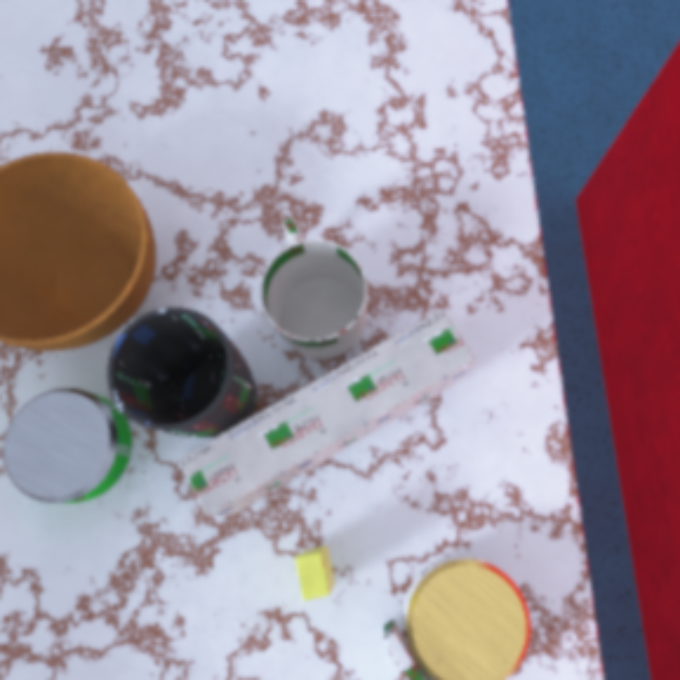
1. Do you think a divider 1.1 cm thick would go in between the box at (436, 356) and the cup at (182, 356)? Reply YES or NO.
NO
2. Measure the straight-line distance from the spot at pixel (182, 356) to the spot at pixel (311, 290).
11.6 cm
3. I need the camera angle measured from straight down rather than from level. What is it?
16°
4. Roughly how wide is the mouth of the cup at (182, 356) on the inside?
7.1 cm
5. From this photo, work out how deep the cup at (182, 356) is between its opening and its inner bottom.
10.8 cm
